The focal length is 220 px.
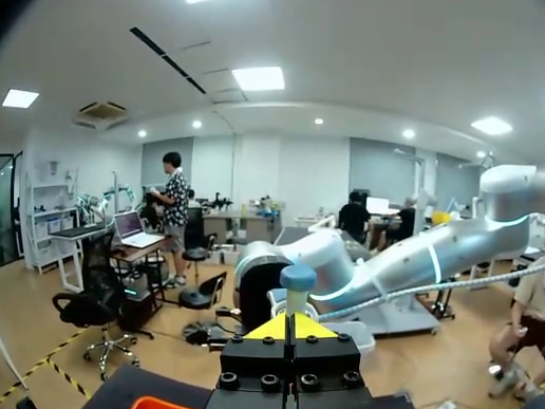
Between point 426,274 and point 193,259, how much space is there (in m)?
2.17

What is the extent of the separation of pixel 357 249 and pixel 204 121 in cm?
370.3

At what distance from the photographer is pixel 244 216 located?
3.60 metres

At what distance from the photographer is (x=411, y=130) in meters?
3.52

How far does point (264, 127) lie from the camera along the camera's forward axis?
14.925ft

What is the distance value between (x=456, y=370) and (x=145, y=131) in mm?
6006

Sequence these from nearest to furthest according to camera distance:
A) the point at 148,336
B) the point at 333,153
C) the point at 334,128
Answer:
the point at 148,336
the point at 334,128
the point at 333,153

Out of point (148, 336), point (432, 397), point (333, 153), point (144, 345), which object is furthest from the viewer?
point (333, 153)

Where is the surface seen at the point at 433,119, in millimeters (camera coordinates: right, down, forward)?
(2681, -1560, 2917)

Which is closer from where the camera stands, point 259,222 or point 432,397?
point 432,397

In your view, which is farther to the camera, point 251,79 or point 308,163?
point 308,163

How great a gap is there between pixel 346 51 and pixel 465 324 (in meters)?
3.06

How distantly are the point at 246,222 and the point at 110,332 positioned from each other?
8.814ft

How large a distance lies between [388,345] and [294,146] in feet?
14.04

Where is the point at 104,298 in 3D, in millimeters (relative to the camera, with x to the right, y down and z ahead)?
(-1064, 531, 1008)

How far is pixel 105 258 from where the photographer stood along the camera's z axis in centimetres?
116.0

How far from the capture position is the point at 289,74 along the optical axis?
2447 millimetres

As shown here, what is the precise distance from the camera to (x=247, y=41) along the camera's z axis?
1.75 meters

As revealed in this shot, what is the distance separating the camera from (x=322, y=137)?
4.81 m

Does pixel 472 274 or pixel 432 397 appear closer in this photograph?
pixel 432 397

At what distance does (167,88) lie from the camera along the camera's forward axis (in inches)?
101.68

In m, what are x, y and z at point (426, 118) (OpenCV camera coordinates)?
(2.551, -1.565, 2.973)

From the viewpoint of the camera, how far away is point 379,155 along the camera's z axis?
4719mm
